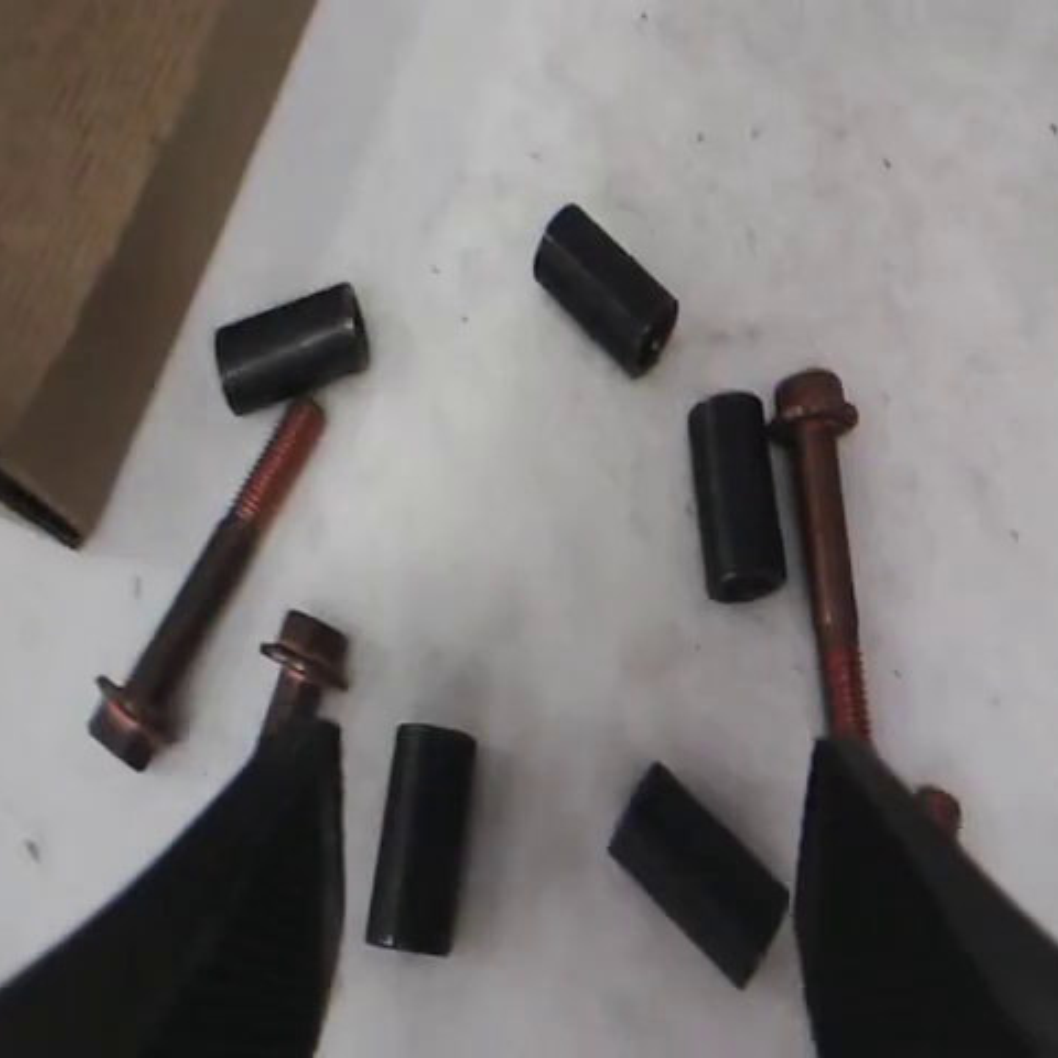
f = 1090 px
> How wide does the sleeves measure?
15 millimetres
> Tell me the actual length of the sleeves.
40 millimetres
